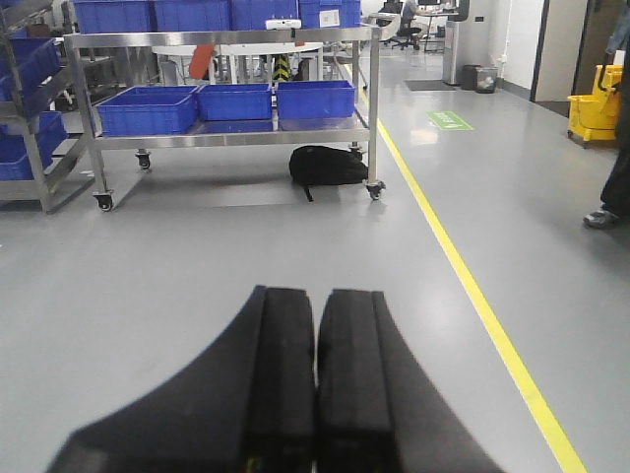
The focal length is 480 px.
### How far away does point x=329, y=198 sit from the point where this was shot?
2.70 meters

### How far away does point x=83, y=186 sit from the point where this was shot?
3.01 meters

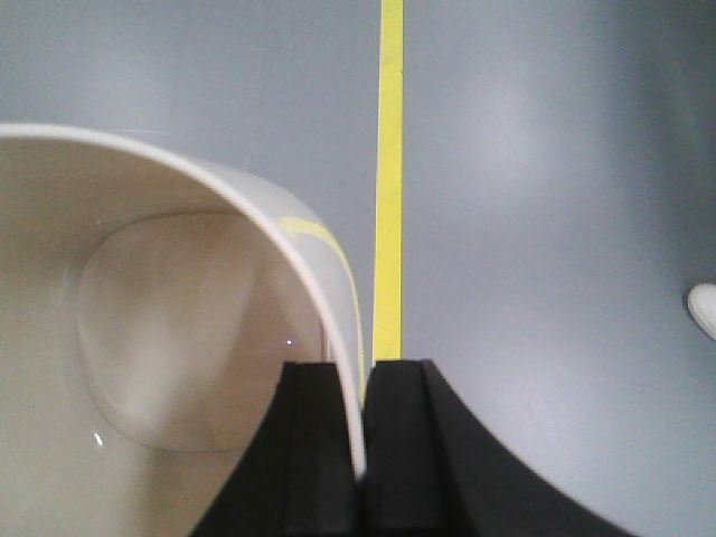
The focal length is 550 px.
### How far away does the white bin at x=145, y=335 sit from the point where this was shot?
0.23 meters

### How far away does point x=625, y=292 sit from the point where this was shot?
1.19 meters

